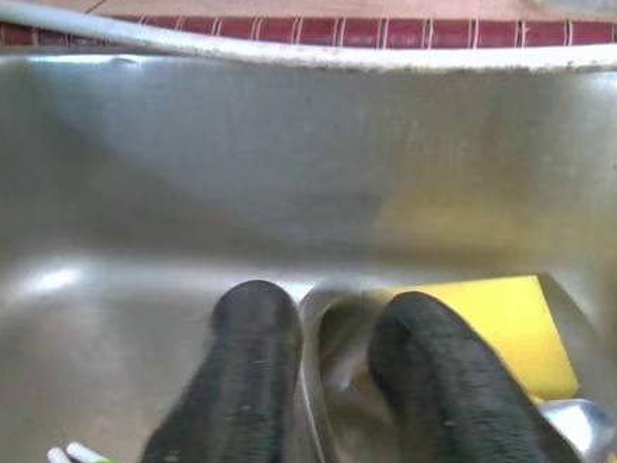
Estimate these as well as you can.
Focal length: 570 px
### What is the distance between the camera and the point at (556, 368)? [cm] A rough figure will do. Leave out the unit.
26

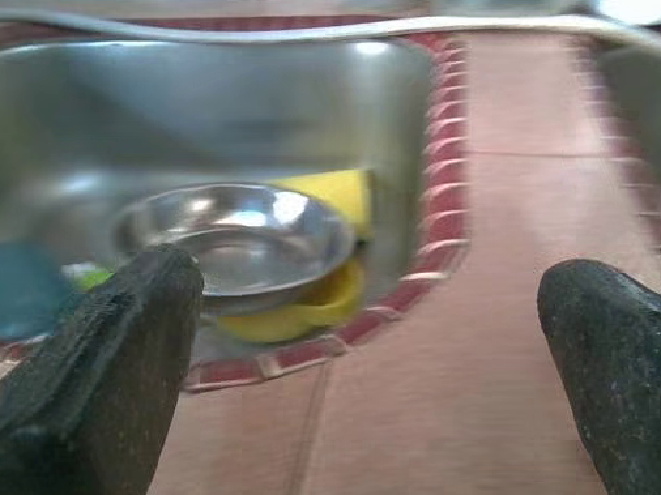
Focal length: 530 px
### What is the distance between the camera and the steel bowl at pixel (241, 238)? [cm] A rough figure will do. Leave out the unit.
36

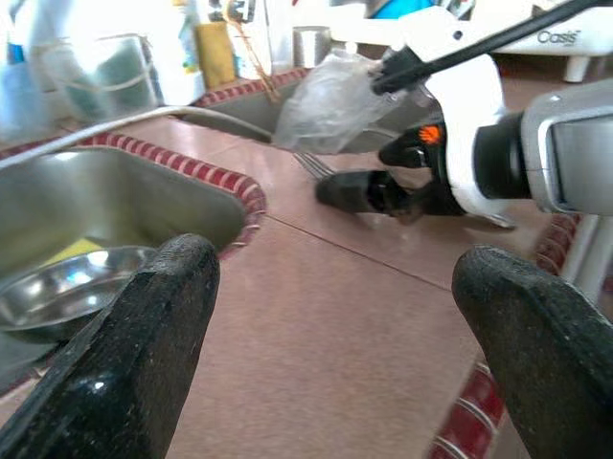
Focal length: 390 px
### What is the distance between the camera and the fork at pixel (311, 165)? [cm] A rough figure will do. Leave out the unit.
34

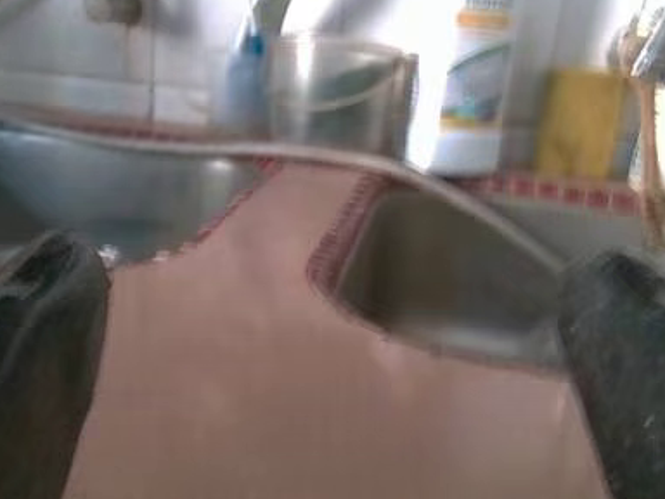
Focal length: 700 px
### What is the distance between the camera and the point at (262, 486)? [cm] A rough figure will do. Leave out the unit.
21

